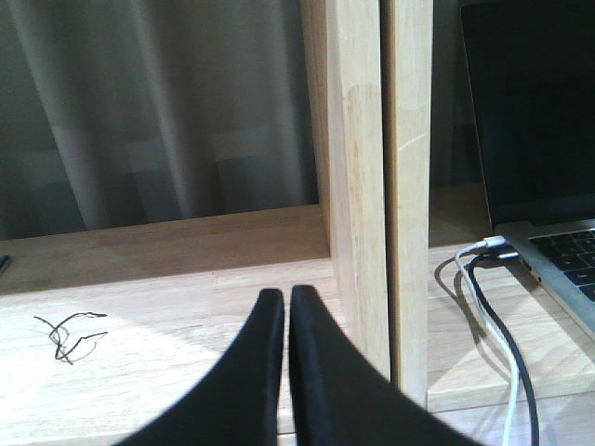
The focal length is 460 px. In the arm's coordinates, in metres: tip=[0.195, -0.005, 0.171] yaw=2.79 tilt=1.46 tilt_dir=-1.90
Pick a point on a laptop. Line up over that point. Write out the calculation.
Laptop: pixel (539, 122)
Where the gripper would land: below the image
Error right in the image ≈ 0.238 m
Error up in the image ≈ 0.338 m
Image right, in the arm's axes = (cos(yaw), sin(yaw)) = (cos(2.79), sin(2.79)) = (-0.939, 0.344)
Image up, in the arm's axes = (-sin(yaw), cos(yaw)) = (-0.344, -0.939)
Move = error right × image right + error up × image up = 0.238 × (-0.939, 0.344) + 0.338 × (-0.344, -0.939) = (-0.340, -0.236) m
Goal = tip + move = (0.195, -0.005) + (-0.340, -0.236) = (-0.145, -0.241) m
Length of the move = √((-0.340)² + (-0.236)²) = 0.414 m
Lined up to begin with (within 0.02 m)? 0.414 ≥ 0.02, so no
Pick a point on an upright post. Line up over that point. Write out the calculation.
Upright post: pixel (358, 186)
Where the gripper would land: below the image
Error right in the image ≈ 0.034 m
Error up in the image ≈ 0.114 m
Image right, in the arm's axes = (cos(yaw), sin(yaw)) = (cos(2.79), sin(2.79)) = (-0.939, 0.344)
Image up, in the arm's axes = (-sin(yaw), cos(yaw)) = (-0.344, -0.939)
Move = error right × image right + error up × image up = 0.034 × (-0.939, 0.344) + 0.114 × (-0.344, -0.939) = (-0.071, -0.095) m
Goal = tip + move = (0.195, -0.005) + (-0.071, -0.095) = (0.124, -0.100) m
Length of the move = √((-0.071)² + (-0.095)²) = 0.119 m
Lined up to begin with (within 0.02 m)? 0.119 ≥ 0.02, so no
